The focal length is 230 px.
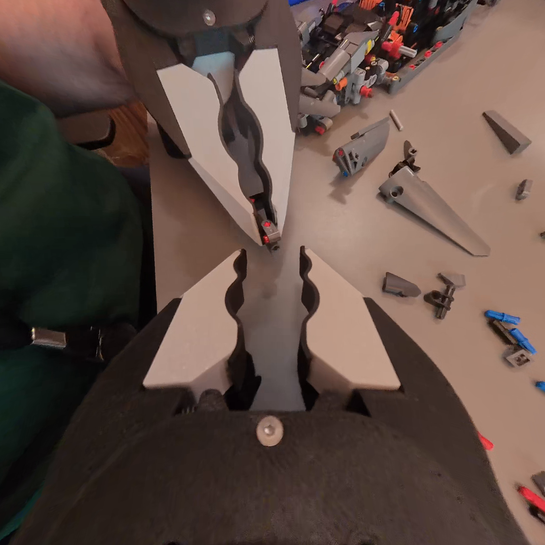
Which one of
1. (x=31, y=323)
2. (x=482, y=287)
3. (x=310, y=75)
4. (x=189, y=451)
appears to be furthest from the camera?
(x=310, y=75)

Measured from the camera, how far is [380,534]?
0.04 meters

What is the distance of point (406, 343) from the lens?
0.07 metres

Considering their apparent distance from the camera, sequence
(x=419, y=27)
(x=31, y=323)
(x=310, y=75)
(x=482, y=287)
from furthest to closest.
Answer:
(x=419, y=27) → (x=310, y=75) → (x=482, y=287) → (x=31, y=323)

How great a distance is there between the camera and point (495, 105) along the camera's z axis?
0.20 m

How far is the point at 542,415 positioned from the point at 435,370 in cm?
13.0

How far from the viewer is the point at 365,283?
6.55 inches

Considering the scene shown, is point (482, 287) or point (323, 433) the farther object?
point (482, 287)

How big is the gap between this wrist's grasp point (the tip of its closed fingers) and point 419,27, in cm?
26.9

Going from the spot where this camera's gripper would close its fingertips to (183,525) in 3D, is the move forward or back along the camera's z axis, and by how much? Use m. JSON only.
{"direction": "back", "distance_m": 0.115}

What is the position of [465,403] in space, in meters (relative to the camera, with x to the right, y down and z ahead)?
(0.113, 0.077, 0.134)

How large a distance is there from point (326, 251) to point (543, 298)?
0.14m

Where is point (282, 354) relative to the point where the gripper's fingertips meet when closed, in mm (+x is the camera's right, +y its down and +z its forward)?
(6, 72, 6)

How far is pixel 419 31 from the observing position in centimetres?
22.1

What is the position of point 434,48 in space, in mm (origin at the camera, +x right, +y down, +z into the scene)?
(158, -219, 223)

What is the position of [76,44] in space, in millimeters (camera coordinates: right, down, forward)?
(-145, -169, 170)

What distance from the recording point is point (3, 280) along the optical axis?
111 mm

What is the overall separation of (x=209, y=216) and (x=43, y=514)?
191mm

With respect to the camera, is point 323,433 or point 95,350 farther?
point 95,350

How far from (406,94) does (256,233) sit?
21.5cm

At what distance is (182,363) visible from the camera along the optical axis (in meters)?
0.07

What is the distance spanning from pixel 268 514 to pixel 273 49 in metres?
0.18

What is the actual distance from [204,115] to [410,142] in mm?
180

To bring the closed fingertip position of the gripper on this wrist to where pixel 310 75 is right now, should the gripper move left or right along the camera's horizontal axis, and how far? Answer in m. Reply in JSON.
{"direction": "right", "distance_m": 0.031}

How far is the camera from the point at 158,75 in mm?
113

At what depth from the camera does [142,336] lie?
0.07 metres

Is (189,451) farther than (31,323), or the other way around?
(31,323)
